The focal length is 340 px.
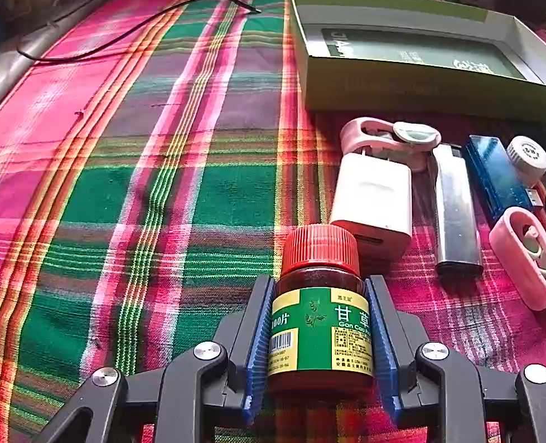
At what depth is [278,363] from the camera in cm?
8.8

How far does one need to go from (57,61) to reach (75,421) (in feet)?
1.105

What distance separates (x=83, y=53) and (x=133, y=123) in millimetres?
147

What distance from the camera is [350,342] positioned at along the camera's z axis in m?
0.087

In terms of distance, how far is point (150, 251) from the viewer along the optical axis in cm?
14.5

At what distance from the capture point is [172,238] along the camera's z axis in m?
0.148

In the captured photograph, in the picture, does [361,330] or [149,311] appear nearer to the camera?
[361,330]

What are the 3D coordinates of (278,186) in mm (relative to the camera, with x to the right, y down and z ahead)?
(3, -17, 164)

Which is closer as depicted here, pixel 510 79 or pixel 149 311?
pixel 149 311

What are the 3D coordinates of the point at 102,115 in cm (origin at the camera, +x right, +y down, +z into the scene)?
(-11.8, -6.9, 20.7)

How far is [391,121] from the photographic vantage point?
0.626 feet

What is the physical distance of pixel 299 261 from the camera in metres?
0.107

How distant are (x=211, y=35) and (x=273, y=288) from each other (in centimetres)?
24.9

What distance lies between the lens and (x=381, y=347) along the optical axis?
8.2 cm

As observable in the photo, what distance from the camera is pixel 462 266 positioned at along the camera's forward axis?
0.410 feet

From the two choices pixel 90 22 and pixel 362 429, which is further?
pixel 90 22

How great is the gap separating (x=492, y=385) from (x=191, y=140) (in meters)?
0.178
